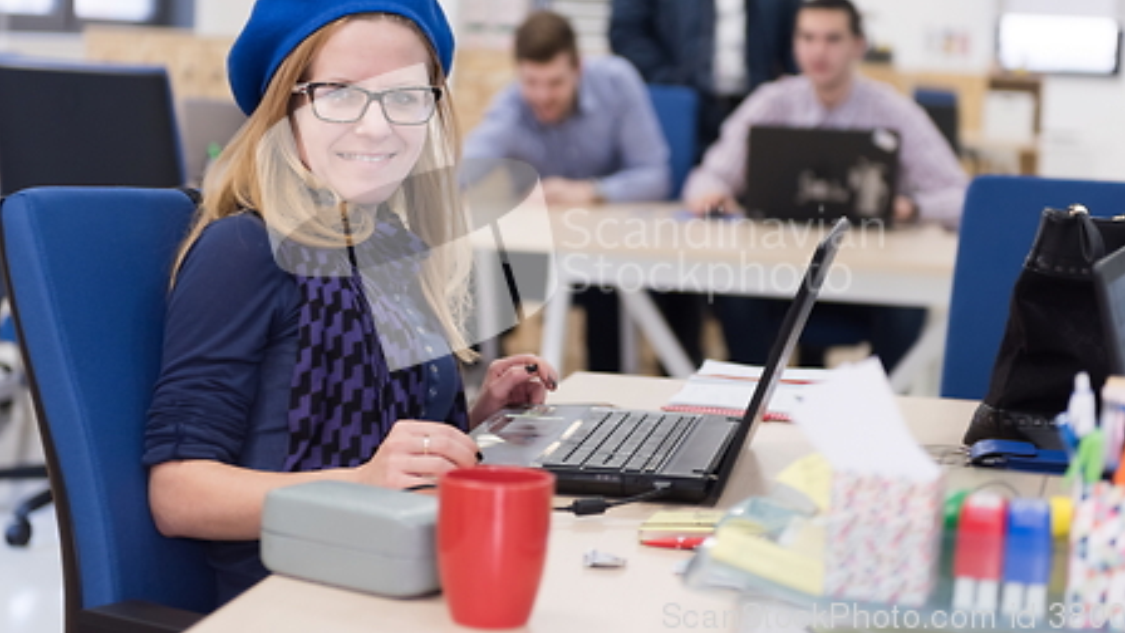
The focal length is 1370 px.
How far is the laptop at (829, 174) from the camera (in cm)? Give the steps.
Edge pixels: (745, 171), (898, 177)
Real size ~ 33.3 cm
Apparent size = sqrt((898 - 745)**2 + (177 - 171)**2) = 153 px
Distance from the camera = focal length * real size / apparent size = 1370 * 33.3 / 153 = 298.2 cm
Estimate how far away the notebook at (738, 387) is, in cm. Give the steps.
Edge pixels: (663, 408), (827, 372)
Real size ~ 18.6 cm
Apparent size = sqrt((827 - 663)**2 + (408 - 372)**2) = 168 px
Distance from the camera = focal length * real size / apparent size = 1370 * 18.6 / 168 = 151.7 cm
